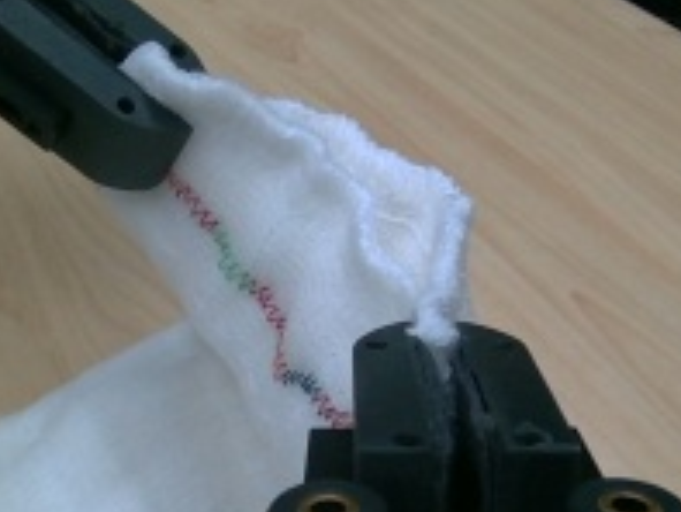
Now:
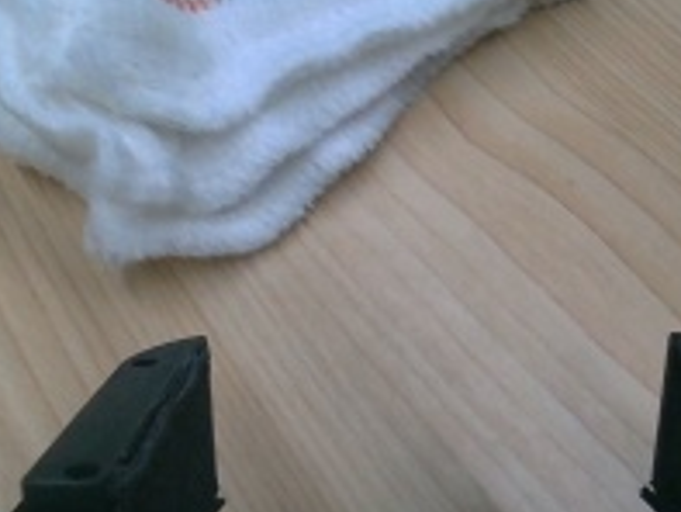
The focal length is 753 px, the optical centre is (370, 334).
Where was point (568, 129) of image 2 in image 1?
out of view
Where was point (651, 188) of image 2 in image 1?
out of view
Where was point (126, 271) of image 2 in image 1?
out of view
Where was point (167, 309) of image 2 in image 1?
out of view
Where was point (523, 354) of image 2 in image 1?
out of view
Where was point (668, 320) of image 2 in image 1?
out of view
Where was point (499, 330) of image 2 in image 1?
out of view
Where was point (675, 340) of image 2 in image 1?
on the gripper
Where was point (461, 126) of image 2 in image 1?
out of view
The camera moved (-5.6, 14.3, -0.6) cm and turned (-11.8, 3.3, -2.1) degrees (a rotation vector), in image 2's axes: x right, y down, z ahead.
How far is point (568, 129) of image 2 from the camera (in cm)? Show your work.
Same point in image 1: out of view, so can't triangulate
Depth by eye: about 16.9 cm
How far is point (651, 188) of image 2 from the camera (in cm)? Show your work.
Same point in image 1: out of view, so can't triangulate
Depth by eye: about 16.4 cm
